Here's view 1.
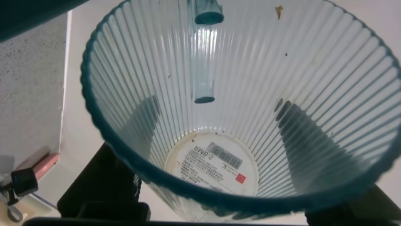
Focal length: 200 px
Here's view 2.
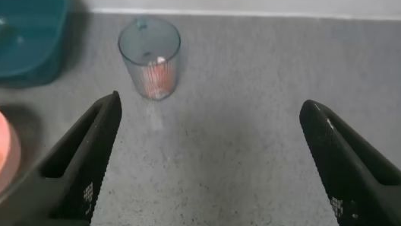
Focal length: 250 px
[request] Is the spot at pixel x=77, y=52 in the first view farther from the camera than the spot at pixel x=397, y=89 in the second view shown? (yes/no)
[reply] no
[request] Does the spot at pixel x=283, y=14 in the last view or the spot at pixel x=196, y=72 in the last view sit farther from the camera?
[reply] the spot at pixel x=283, y=14 in the last view
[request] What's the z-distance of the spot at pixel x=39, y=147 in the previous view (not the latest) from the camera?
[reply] approximately 620 millimeters
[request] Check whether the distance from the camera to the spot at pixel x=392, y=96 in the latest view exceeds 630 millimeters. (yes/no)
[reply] no
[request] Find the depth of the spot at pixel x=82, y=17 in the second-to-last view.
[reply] approximately 258 millimeters
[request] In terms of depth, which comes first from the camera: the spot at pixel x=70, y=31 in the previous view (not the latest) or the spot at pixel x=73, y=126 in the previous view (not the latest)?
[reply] the spot at pixel x=70, y=31 in the previous view (not the latest)
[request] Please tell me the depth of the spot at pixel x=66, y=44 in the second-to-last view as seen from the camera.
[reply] approximately 314 millimeters
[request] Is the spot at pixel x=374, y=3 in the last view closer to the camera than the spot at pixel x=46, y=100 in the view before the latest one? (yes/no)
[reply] no
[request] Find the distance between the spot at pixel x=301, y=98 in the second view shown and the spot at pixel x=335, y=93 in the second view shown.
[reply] approximately 67 millimeters
